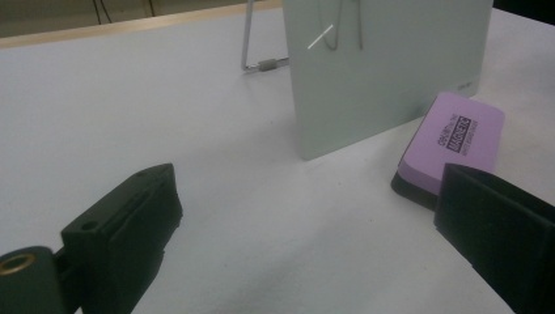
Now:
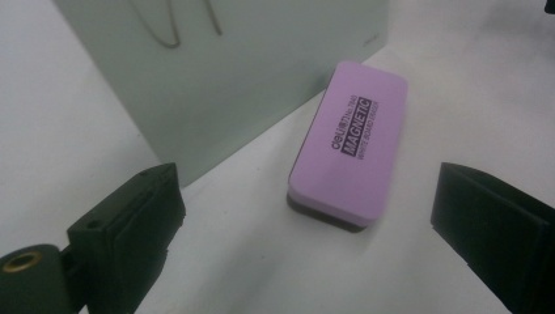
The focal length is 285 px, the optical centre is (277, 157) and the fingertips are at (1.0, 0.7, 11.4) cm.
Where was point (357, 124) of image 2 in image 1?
[459, 133]
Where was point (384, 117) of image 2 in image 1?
[483, 132]
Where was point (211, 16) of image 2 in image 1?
[360, 35]
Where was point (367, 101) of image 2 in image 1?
[467, 119]
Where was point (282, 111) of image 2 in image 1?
[387, 125]
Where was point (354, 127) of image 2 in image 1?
[456, 134]
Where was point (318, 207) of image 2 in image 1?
[426, 183]
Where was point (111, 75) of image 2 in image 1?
[295, 56]
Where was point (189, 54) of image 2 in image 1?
[341, 58]
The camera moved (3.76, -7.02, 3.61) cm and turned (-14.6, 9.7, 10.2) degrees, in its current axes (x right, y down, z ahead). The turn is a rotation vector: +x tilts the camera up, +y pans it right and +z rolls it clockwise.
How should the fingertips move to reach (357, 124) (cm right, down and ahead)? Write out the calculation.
In image 1: (459, 133)
Lens distortion: small
Without the rotation = (459, 133) rotated by (14.6, -9.7, -10.2) degrees = (394, 34)
Parallax in y = 34 - 124 = -90 px
Pixels from centre = 34 - 157 = -123 px
Depth = (focal length × move down - pixels from centre × move ahead) / parallax = (285 × (-7.02) - (-123) × 3.61) / (-90) = (-2000.7 - (-444.03)) / (-90) = -1556.67 / (-90) = 17.3 cm
Right of the camera = (x - centre x) × depth / focal length = (357 - 277) × 17.3 / 285 = 4.9 cm
Down from the camera = (y - centre y) × depth / focal length = (124 - 157) × 17.3 / 285 = -2.0 cm
Offset = (right, down, depth) - fingertips = (4.9, -2.0, 17.3) - (1.0, 0.7, 11.4) = (3.9, -2.7, 5.9) cm
Between the fingers? no
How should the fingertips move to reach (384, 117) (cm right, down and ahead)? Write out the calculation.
In image 1: (483, 132)
Lens distortion: small
Without the rotation = (483, 132) rotated by (14.6, -9.7, -10.2) degrees = (415, 30)
Parallax in y = 30 - 117 = -87 px
Pixels from centre = 30 - 157 = -127 px
Depth = (focal length × move down - pixels from centre × move ahead) / parallax = (285 × (-7.02) - (-127) × 3.61) / (-87) = (-2000.7 - (-458.47)) / (-87) = -1542.23 / (-87) = 17.7 cm
Right of the camera = (x - centre x) × depth / focal length = (384 - 277) × 17.7 / 285 = 6.6 cm
Down from the camera = (y - centre y) × depth / focal length = (117 - 157) × 17.7 / 285 = -2.5 cm
Offset = (right, down, depth) - fingertips = (6.6, -2.5, 17.7) - (1.0, 0.7, 11.4) = (5.6, -3.2, 6.3) cm
Between the fingers? no
